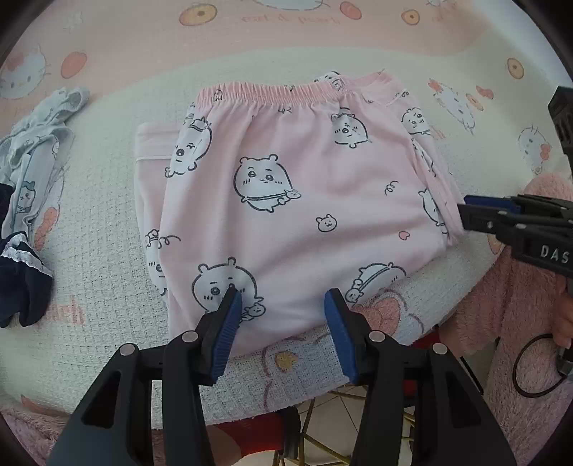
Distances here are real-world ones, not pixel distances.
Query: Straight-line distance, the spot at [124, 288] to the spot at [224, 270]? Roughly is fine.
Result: I get 8 centimeters.
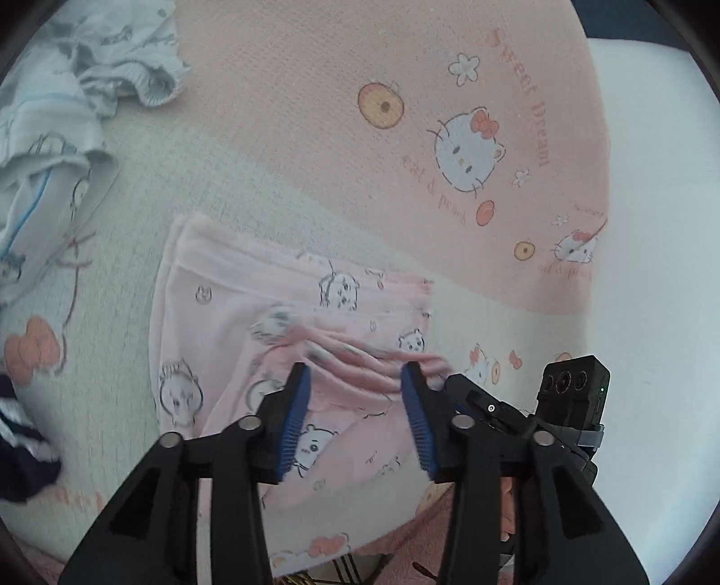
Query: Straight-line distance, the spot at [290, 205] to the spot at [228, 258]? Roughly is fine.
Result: I get 8 centimeters.
